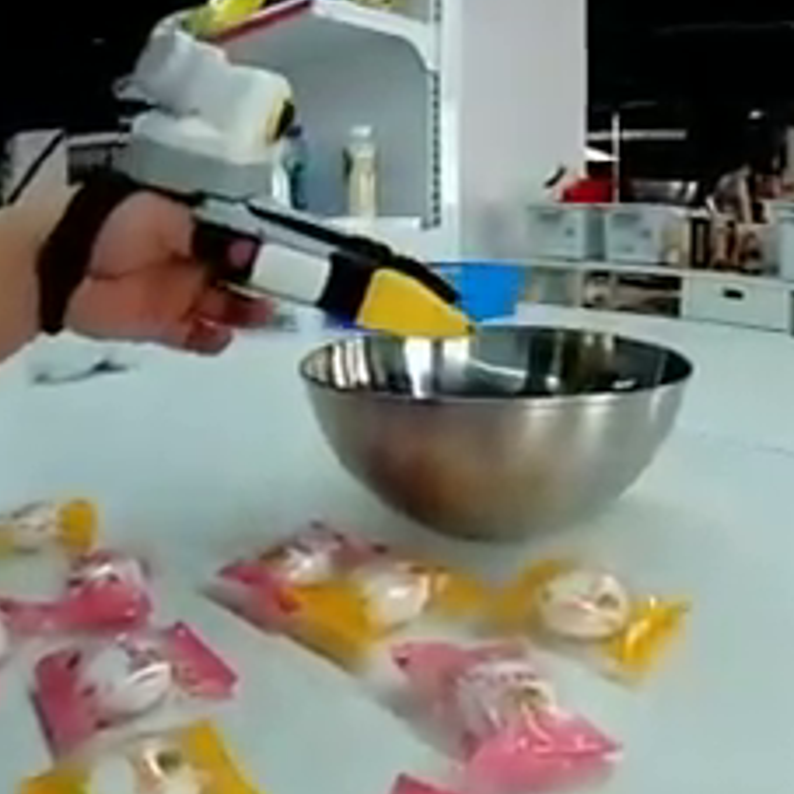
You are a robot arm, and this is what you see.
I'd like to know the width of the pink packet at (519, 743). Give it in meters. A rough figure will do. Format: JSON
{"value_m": 0.04}
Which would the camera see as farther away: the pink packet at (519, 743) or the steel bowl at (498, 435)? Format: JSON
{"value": "steel bowl"}
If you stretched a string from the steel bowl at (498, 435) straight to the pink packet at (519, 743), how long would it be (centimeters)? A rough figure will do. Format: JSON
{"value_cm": 13}
